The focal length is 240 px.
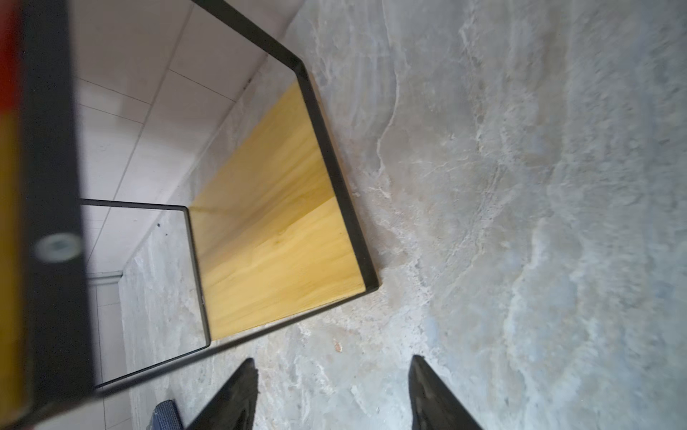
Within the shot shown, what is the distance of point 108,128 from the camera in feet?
1.100

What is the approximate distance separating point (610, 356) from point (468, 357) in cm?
6.5

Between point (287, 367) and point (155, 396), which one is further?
point (155, 396)

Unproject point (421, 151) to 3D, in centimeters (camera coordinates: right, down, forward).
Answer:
(6.5, -5.1, 17.6)

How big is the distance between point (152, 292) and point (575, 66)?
72.4 cm

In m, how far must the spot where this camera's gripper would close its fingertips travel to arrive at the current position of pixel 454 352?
0.108

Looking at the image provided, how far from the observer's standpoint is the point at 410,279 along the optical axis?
180mm

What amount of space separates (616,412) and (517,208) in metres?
0.101

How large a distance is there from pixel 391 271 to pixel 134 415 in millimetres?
861

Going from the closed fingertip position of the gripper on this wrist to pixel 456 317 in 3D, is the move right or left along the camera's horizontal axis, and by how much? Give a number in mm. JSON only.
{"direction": "right", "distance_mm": 82}

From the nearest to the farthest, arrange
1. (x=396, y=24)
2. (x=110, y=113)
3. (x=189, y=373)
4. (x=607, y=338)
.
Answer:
(x=607, y=338) → (x=396, y=24) → (x=110, y=113) → (x=189, y=373)

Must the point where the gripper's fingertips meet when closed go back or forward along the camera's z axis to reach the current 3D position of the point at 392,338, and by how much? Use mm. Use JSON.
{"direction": "forward", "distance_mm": 94}

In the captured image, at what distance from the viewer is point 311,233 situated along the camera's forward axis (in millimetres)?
234

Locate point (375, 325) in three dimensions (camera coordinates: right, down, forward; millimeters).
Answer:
(36, 75, 198)

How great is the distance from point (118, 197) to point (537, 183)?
0.619m

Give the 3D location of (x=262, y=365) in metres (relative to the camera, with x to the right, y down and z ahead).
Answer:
(-0.085, 0.157, 0.295)

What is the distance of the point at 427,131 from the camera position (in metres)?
0.173

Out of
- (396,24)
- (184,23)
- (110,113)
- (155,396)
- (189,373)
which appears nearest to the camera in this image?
(396,24)

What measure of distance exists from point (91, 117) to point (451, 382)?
485mm

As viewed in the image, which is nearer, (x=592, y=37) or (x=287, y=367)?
(x=592, y=37)

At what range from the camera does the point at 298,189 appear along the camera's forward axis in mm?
247

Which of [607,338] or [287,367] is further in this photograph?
[287,367]

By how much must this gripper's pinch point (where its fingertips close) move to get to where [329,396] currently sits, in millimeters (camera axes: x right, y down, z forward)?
(-4, 99, 134)

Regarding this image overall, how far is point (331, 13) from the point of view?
9.00 inches

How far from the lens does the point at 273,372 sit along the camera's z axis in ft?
0.924

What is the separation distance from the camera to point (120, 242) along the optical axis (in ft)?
1.976

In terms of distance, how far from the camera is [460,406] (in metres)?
0.079
